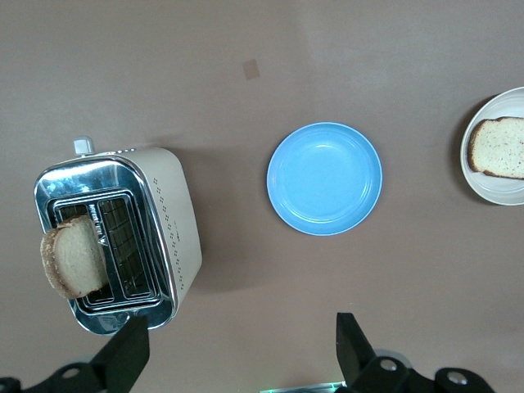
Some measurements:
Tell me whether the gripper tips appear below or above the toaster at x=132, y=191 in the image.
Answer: below
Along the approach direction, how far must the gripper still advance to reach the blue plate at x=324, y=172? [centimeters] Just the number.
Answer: 40.5
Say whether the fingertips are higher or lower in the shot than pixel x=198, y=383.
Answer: higher
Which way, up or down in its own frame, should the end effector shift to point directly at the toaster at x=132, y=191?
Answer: up
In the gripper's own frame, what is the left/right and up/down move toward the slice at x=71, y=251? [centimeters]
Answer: left by 23.0; down by 2.2
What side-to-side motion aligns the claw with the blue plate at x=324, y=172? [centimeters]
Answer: right by 11.6
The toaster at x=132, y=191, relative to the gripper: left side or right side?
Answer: left
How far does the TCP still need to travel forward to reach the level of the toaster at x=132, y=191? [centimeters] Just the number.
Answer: 23.8
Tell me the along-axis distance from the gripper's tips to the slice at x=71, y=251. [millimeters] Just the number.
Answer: 226
